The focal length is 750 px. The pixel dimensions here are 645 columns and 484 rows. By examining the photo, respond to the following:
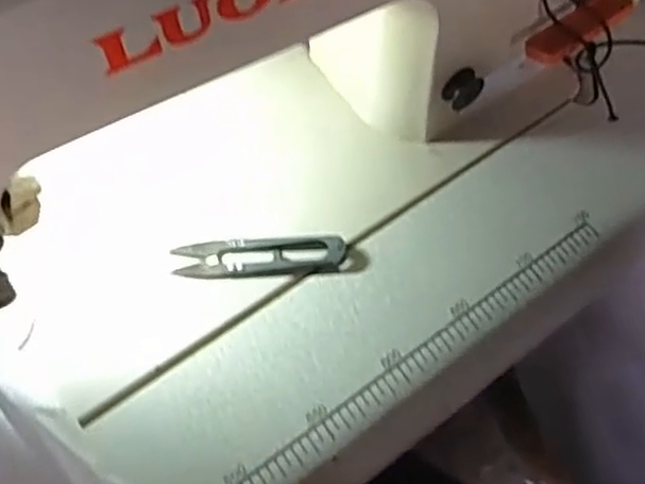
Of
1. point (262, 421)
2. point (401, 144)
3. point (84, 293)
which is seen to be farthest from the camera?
point (401, 144)

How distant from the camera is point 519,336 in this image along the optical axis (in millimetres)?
430

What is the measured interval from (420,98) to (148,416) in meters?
0.235

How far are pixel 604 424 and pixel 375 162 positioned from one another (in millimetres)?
395

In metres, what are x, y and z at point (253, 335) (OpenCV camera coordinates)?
(-0.038, 0.052, 0.427)

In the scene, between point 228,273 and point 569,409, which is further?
point 569,409

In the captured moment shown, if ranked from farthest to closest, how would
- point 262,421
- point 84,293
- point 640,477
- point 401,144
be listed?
point 640,477, point 401,144, point 84,293, point 262,421

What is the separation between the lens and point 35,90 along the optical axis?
27.8cm

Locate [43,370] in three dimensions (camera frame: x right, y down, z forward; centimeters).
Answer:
(-14.7, 6.8, 41.3)

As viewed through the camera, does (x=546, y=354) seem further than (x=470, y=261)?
Yes

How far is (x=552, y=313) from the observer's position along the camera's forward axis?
1.428ft

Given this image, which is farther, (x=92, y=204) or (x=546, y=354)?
(x=546, y=354)

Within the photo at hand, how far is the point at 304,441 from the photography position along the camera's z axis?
0.399m

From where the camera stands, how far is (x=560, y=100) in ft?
1.655

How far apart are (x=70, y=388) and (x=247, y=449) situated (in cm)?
9.8

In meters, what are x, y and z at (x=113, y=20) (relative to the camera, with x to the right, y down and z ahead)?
(-0.075, -0.079, 0.272)

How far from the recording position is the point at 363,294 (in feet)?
1.436

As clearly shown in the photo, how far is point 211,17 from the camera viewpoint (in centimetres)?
29.3

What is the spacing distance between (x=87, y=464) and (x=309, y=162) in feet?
0.765

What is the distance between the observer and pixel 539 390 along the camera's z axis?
30.08 inches

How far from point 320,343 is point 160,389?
0.089m

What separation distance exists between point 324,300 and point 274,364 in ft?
0.152

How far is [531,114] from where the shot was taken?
1.628 feet
